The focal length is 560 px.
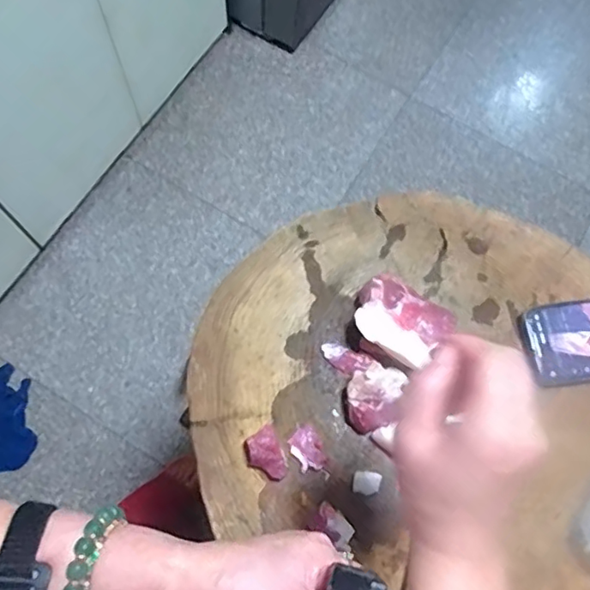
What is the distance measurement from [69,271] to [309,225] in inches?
40.52

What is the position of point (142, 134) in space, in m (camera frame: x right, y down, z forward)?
(-0.422, -0.446, 1.556)

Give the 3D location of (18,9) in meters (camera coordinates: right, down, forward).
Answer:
(-0.509, -0.525, 1.032)

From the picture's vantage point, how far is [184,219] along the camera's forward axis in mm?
1501

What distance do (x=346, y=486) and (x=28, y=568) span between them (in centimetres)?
28.8

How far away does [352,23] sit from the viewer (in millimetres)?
1737

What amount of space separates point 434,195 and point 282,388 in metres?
0.271

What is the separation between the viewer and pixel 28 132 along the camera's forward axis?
50.41 inches

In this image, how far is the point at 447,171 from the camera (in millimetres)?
1573

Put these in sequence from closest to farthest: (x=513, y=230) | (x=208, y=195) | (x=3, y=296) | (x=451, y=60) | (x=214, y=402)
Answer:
(x=214, y=402)
(x=513, y=230)
(x=3, y=296)
(x=208, y=195)
(x=451, y=60)

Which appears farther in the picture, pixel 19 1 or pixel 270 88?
pixel 270 88

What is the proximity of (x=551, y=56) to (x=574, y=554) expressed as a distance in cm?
160.6

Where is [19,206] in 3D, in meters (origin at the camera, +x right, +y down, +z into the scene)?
(-0.680, -0.219, 1.385)

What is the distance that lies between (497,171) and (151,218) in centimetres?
96.7

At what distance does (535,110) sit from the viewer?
1621 mm

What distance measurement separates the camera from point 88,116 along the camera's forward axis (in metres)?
1.388

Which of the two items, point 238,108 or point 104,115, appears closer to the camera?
point 104,115

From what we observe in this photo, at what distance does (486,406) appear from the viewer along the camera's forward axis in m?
0.286

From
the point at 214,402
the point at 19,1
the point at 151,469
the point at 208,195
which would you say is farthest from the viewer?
the point at 208,195

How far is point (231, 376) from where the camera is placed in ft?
1.791

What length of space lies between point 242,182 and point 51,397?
73.1cm

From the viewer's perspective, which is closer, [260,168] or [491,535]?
[491,535]

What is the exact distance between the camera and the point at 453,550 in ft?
0.958
